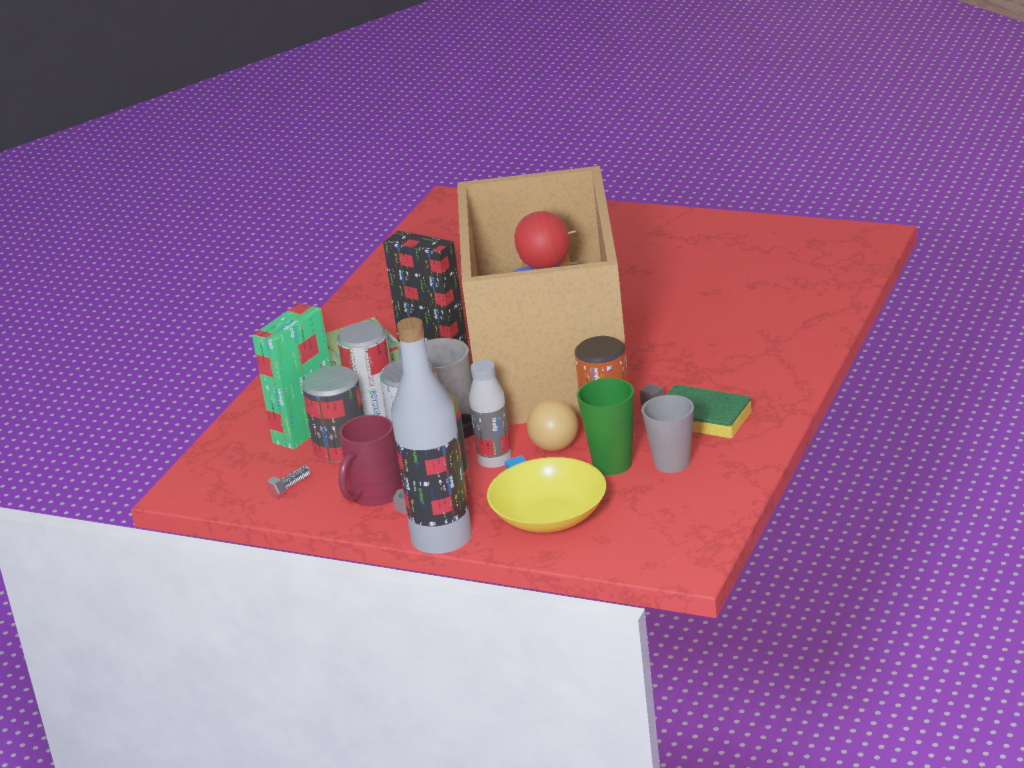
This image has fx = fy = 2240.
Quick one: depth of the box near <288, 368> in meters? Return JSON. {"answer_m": 2.93}
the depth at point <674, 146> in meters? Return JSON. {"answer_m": 5.33}
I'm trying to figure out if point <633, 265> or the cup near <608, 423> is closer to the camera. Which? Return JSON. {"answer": "cup near <608, 423>"}
